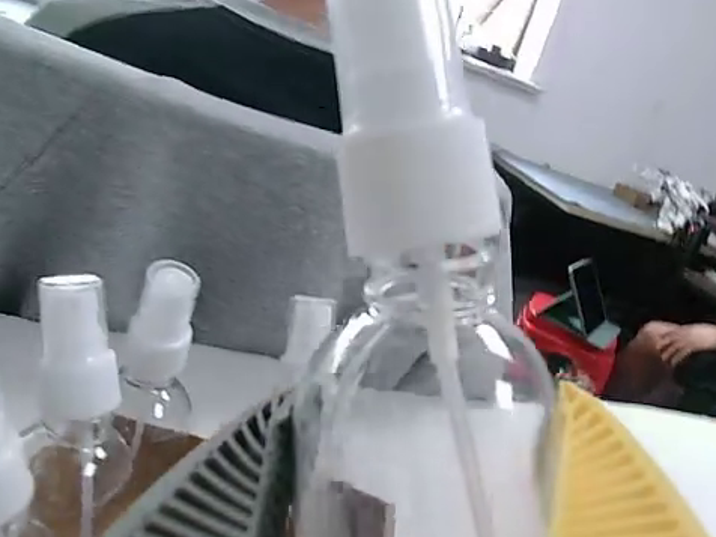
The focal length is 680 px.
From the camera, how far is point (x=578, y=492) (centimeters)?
9.2 cm
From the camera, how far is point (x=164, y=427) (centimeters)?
27.9 cm
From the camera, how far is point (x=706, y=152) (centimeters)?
255.9 cm
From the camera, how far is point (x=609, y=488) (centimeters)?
9.1 cm
